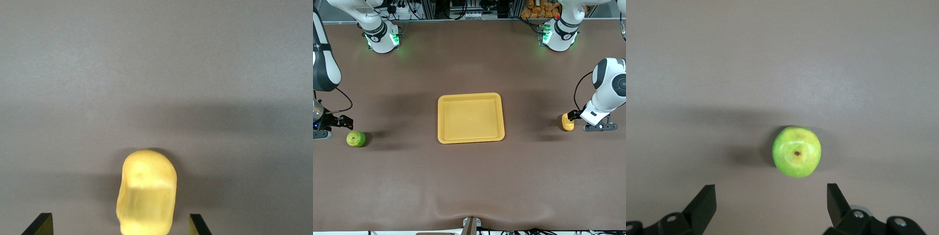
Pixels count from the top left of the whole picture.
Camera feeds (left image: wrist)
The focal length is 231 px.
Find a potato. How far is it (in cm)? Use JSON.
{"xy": [147, 195], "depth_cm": 21.6}
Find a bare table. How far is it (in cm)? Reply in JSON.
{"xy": [133, 67], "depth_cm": 23.4}
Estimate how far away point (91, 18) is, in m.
0.229
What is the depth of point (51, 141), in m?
0.258
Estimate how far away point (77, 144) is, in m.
0.255
